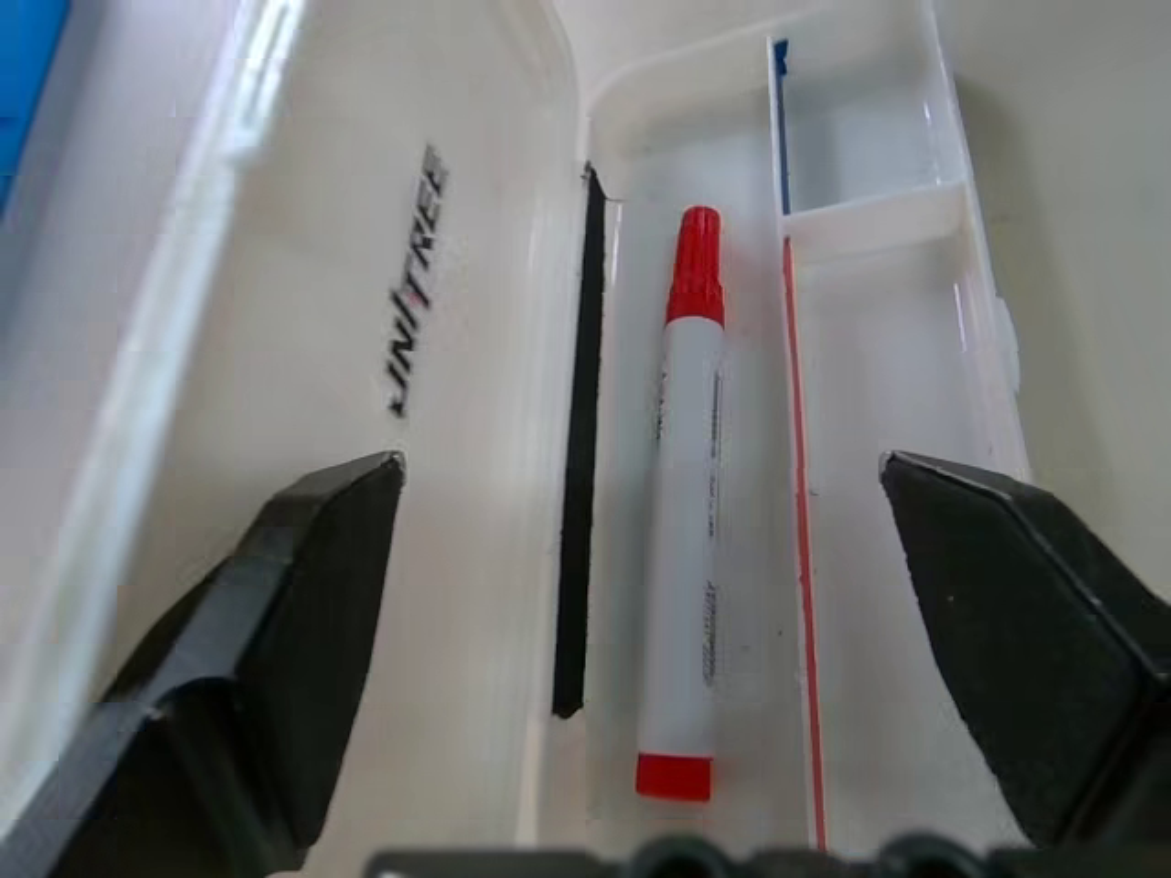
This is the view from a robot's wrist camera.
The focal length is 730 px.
Prompt: Between the black strip at (588, 361) and the red marker at (677, 708), what's closest to the camera?
a: the black strip
b: the red marker
Response: b

Prompt: I'm curious how long the red marker at (677, 708) is.
a: 60 mm
b: 130 mm
Response: b

Prompt: how wide would u say the red marker at (677, 708) is
Measure in millimetres.
Response: 13 mm

